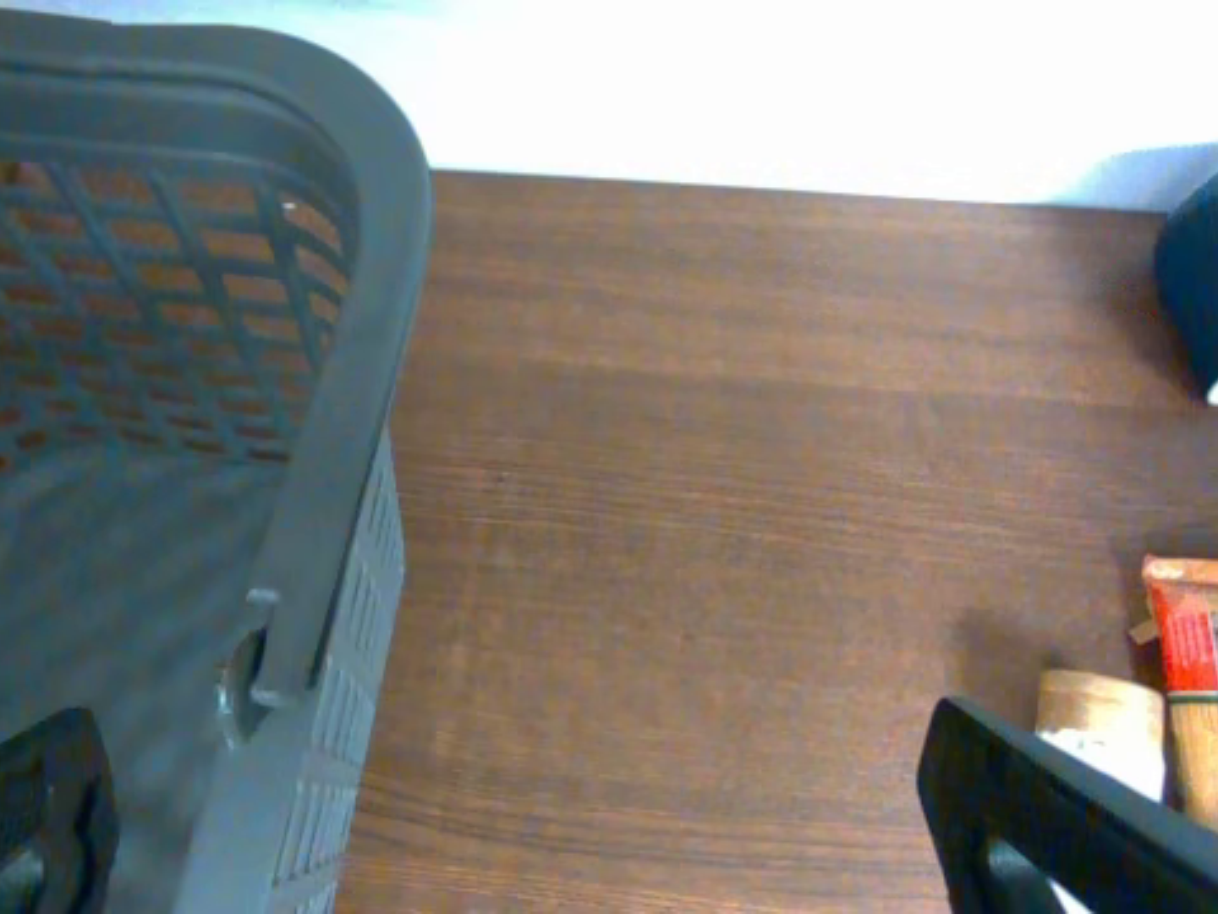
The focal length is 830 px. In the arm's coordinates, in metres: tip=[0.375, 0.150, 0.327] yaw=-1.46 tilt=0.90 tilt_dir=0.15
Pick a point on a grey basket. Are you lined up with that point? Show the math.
Grey basket: at (69, 224)
Spot straight below the gripper: (549, 827)
Error right in the picture ≈ -0.173 m
Error up in the picture ≈ 0.196 m
Picture right, in the arm's axes = (cos(yaw), sin(yaw)) = (cos(-1.46), sin(-1.46)) = (0.111, -0.994)
Picture up, in the arm's axes = (-sin(yaw), cos(yaw)) = (0.994, 0.111)
Move = error right * picture right + error up * picture up = -0.173 * (0.111, -0.994) + 0.196 * (0.994, 0.111) = (0.176, 0.194) m
New position = tip + move = (0.375, 0.150) + (0.176, 0.194) = (0.551, 0.344) m
Distance to move = sqrt(0.176^2 + 0.194^2) = 0.262 m
Lined up (within 0.02 m)? 0.262 >= 0.02, so no
